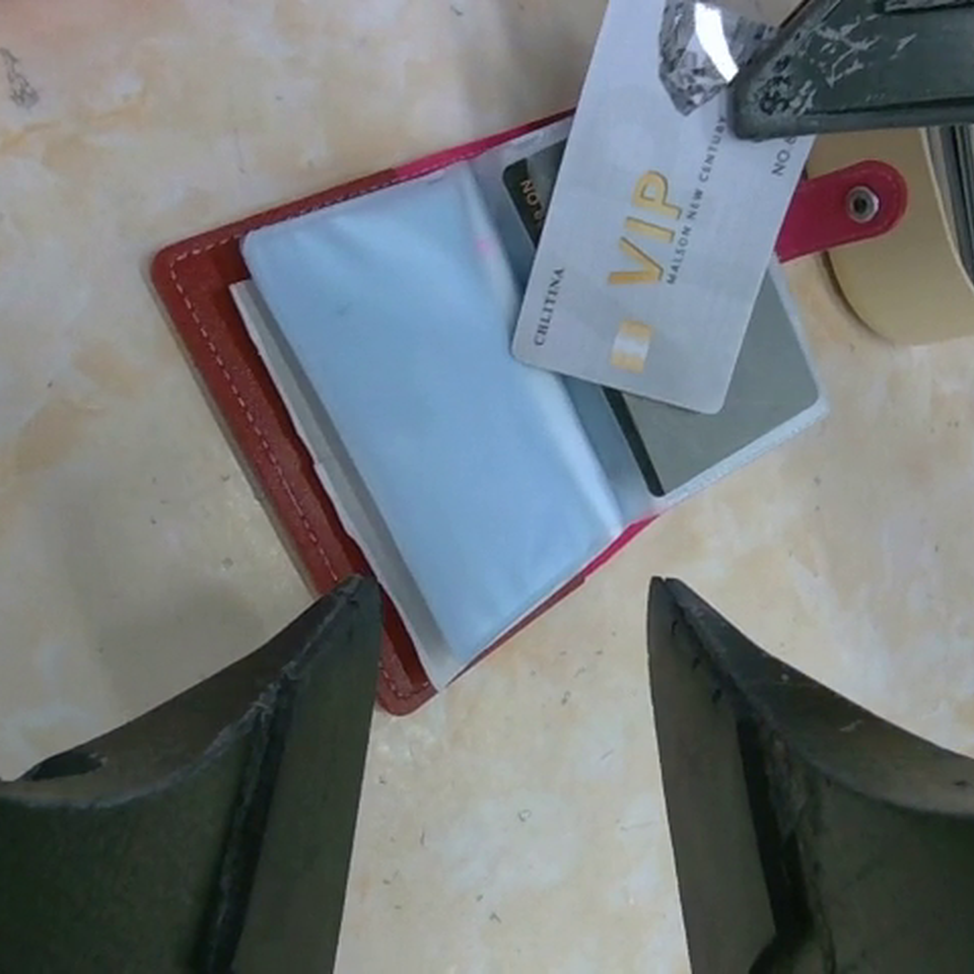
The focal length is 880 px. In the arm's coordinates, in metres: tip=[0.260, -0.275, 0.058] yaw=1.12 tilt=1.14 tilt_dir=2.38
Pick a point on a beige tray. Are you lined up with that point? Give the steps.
Beige tray: pixel (912, 295)
Where the gripper would land if lowered straight down: (416, 607)
Offset right in the picture ~ 0.162 m
Offset up in the picture ~ 0.099 m
Picture right, in the arm's axes = (cos(yaw), sin(yaw)) = (cos(1.12), sin(1.12)) = (0.436, 0.900)
Picture up, in the arm's axes = (-sin(yaw), cos(yaw)) = (-0.900, 0.436)
Move = offset right * picture right + offset up * picture up = 0.162 * (0.436, 0.900) + 0.099 * (-0.900, 0.436) = (-0.018, 0.189) m
Goal = tip + move = (0.260, -0.275) + (-0.018, 0.189) = (0.242, -0.086) m
Length of the move = sqrt((-0.018)**2 + 0.189**2) = 0.190 m
Lined up (within 0.02 m)? 0.190 >= 0.02, so no
